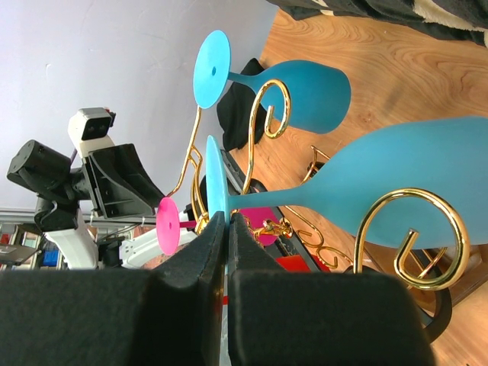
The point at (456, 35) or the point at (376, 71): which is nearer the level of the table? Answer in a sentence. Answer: It's the point at (376, 71).
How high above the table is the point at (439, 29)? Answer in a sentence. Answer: It's 31 millimetres up.
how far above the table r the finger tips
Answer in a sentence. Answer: I'd estimate 320 millimetres.
